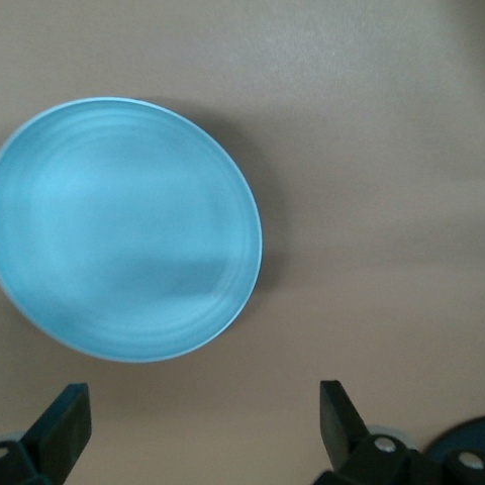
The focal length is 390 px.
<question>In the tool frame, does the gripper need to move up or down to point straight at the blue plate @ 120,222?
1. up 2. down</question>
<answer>1.</answer>
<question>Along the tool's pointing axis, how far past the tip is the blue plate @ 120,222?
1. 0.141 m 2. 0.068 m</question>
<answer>1.</answer>
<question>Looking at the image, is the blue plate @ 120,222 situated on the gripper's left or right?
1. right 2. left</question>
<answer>2.</answer>
